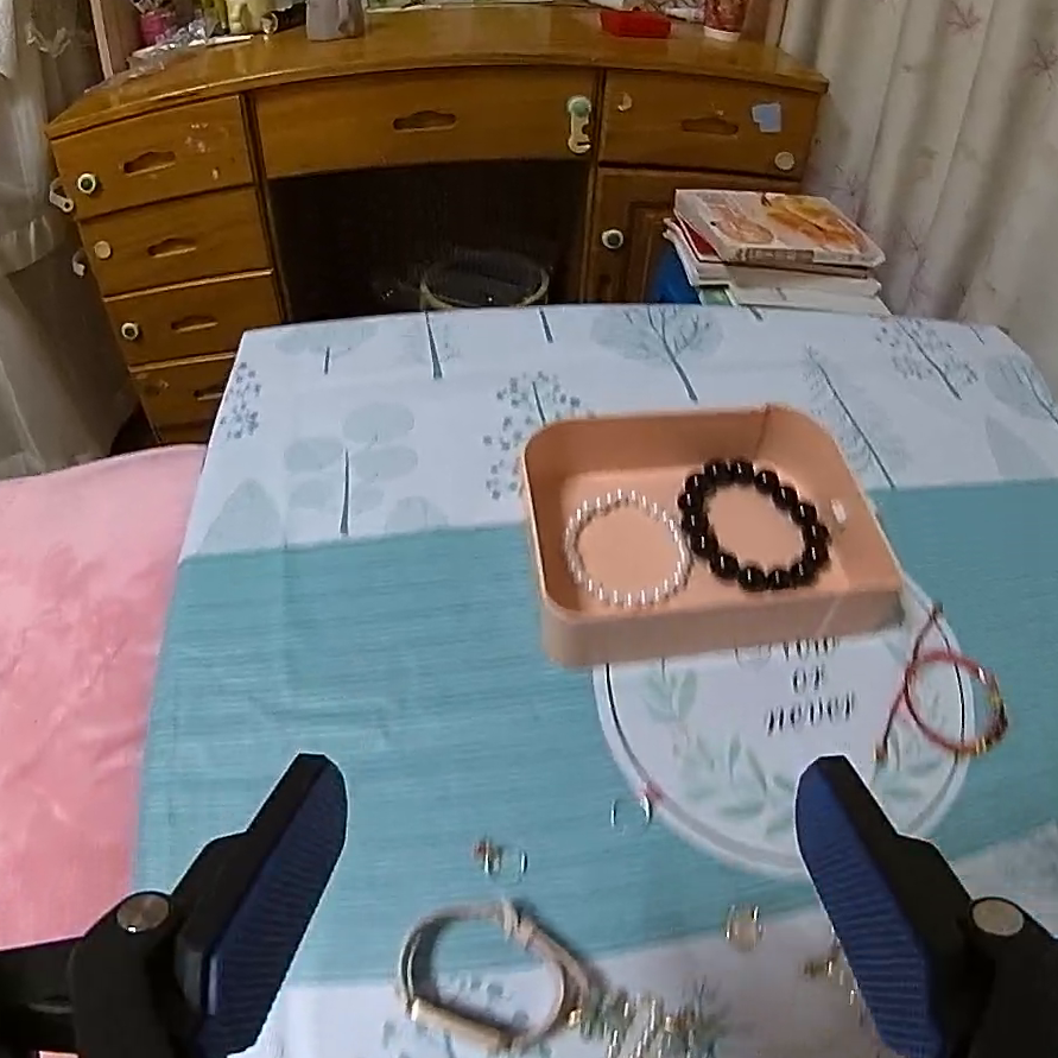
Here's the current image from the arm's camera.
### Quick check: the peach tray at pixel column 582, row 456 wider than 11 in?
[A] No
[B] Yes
[A]

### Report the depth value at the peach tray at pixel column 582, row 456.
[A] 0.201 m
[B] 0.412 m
[B]

